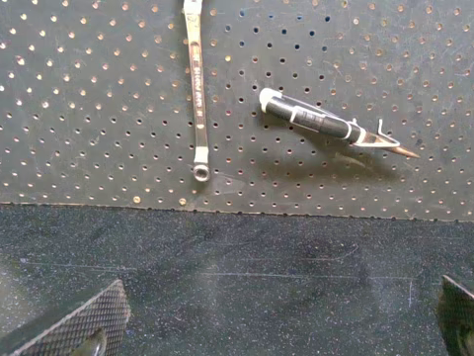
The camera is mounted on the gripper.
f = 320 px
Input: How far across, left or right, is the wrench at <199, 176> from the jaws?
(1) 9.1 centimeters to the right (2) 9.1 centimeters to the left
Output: 2
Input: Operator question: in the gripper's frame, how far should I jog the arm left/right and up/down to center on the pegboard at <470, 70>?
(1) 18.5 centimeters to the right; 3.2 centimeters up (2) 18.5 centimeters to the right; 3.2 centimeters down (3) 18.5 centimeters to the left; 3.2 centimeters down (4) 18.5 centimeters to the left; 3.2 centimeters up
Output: 1
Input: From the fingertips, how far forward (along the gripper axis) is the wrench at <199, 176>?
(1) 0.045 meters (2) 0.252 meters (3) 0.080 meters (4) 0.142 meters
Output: 2
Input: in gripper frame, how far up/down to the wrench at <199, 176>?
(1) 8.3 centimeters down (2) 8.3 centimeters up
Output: 1
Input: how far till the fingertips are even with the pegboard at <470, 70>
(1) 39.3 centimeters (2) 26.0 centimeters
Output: 2
